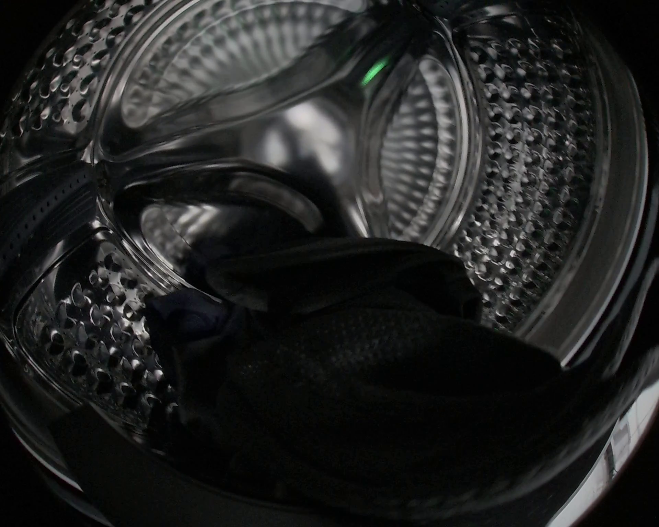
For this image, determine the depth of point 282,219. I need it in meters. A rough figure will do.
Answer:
It's 0.16 meters away.
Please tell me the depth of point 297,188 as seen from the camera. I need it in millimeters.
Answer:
About 154 millimeters from the camera.
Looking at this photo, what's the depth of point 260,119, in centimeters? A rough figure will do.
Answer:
Depth: 11 centimeters.
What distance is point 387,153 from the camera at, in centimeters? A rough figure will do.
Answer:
15 centimeters, roughly.
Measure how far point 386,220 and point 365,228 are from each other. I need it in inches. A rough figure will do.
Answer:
About 1 inch.
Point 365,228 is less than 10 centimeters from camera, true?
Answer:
No
